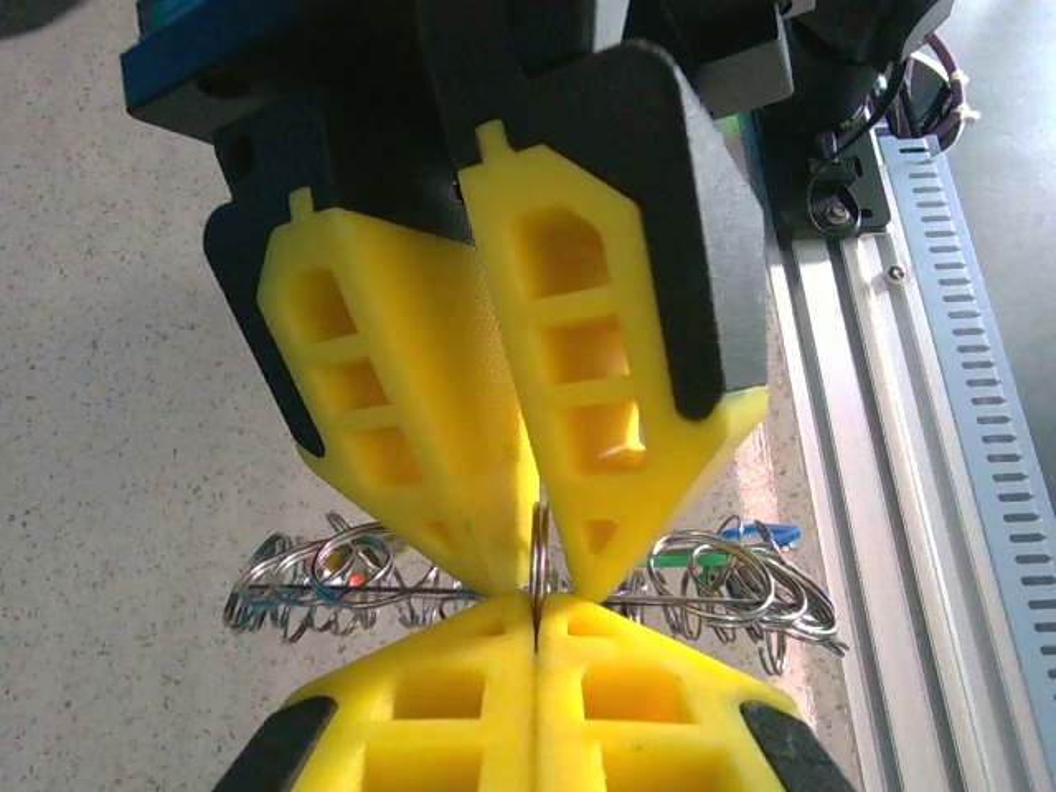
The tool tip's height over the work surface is 26cm.
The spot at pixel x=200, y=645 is 0cm above the work surface.
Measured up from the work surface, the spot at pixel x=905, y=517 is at 0cm.
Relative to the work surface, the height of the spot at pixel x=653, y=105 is 31cm.
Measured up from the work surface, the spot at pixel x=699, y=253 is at 30cm.
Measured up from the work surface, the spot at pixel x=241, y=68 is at 29cm.
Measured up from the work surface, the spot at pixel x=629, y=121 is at 30cm.
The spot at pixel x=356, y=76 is 29cm above the work surface.
